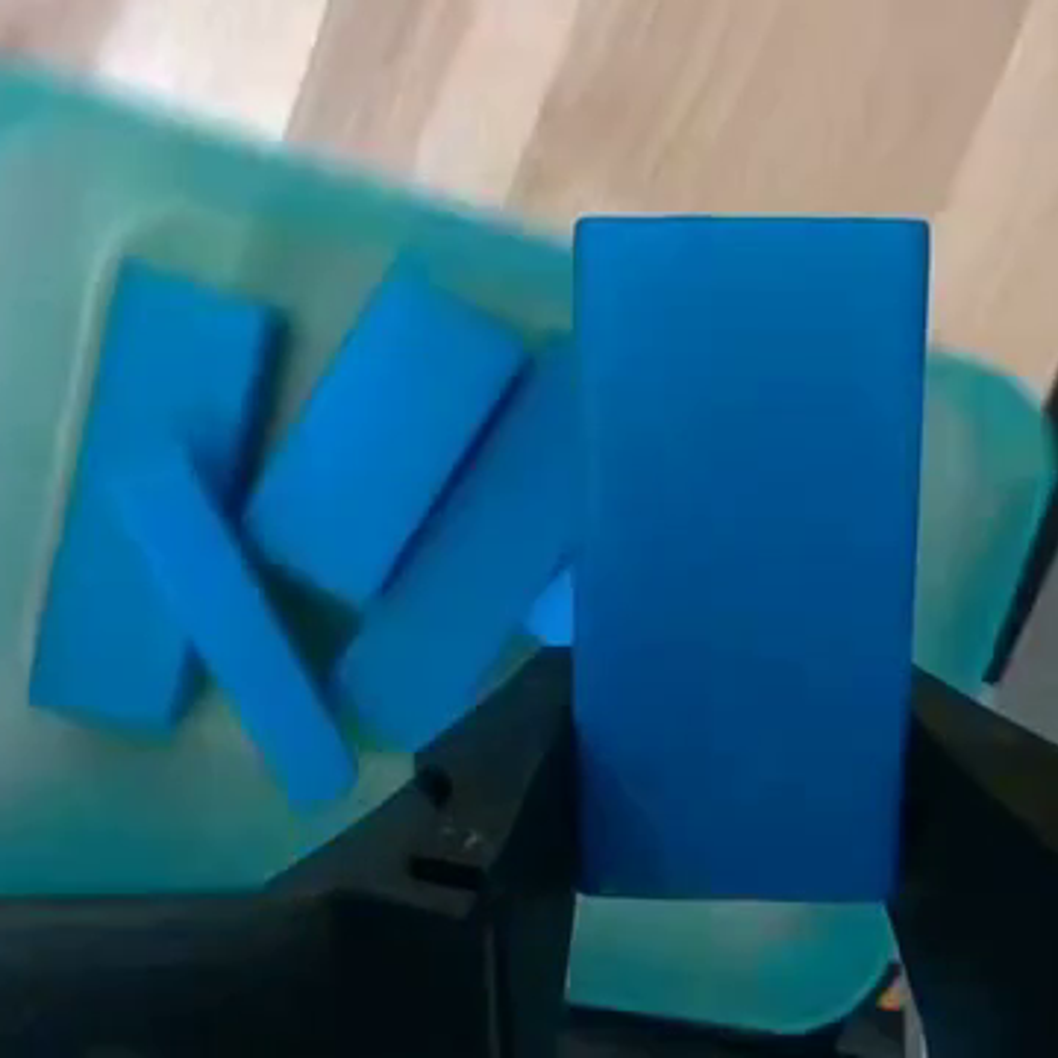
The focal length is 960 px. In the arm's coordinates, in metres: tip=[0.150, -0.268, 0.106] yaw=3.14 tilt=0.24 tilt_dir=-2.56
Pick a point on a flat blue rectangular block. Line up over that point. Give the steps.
Flat blue rectangular block: pixel (750, 545)
Spot straight below the gripper: (713, 704)
Error right in the picture ~ -0.003 m
Error up in the picture ~ 0.024 m
Picture right, in the arm's axes = (cos(yaw), sin(yaw)) = (cos(3.14), sin(3.14)) = (-1.000, 0.002)
Picture up, in the arm's axes = (-sin(yaw), cos(yaw)) = (-0.002, -1.000)
Move = error right * picture right + error up * picture up = -0.003 * (-1.000, 0.002) + 0.024 * (-0.002, -1.000) = (0.003, -0.024) m
Goal = tip + move = (0.150, -0.268) + (0.003, -0.024) = (0.153, -0.292) m
Distance to move = sqrt(0.003**2 + (-0.024)**2) = 0.024 m
Lined up to begin with (within 0.02 m)? 0.024 >= 0.02, so no
